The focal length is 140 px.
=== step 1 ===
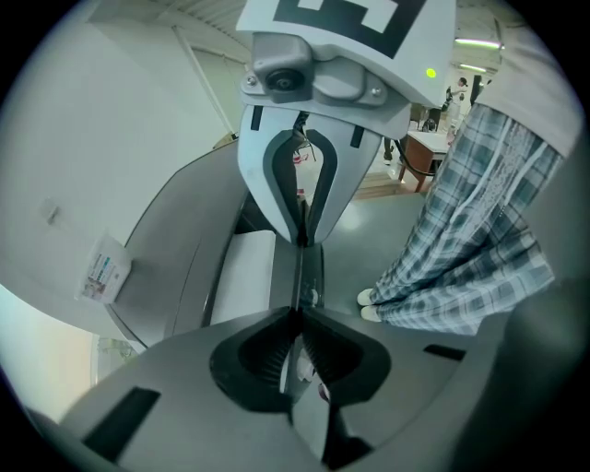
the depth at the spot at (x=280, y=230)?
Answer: 12.6 centimeters
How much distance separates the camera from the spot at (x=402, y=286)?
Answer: 53.5 centimeters
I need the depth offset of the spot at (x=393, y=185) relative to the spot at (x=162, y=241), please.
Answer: 117.7 centimeters
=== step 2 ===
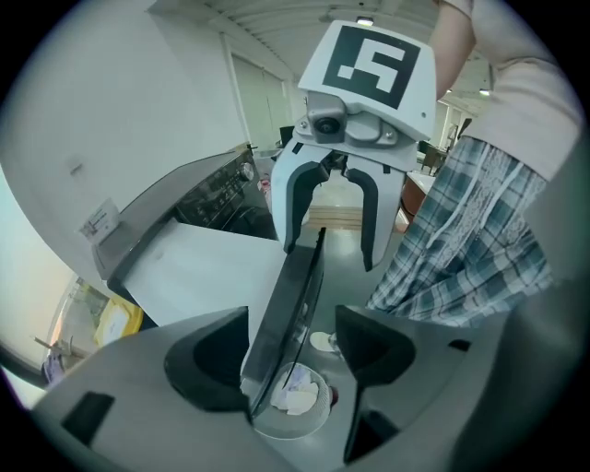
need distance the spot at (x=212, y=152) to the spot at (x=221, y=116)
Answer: 51.9 centimeters
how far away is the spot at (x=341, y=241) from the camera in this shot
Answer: 132.7 centimeters
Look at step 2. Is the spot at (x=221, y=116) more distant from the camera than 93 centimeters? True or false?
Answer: true
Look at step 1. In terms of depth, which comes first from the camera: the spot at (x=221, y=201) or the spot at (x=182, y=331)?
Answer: the spot at (x=182, y=331)
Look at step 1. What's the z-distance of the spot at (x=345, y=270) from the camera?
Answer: 98.3 centimeters
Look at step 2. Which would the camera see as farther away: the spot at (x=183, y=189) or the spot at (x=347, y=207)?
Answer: the spot at (x=347, y=207)
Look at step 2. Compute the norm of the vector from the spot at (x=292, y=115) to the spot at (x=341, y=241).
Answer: 507.7 centimeters
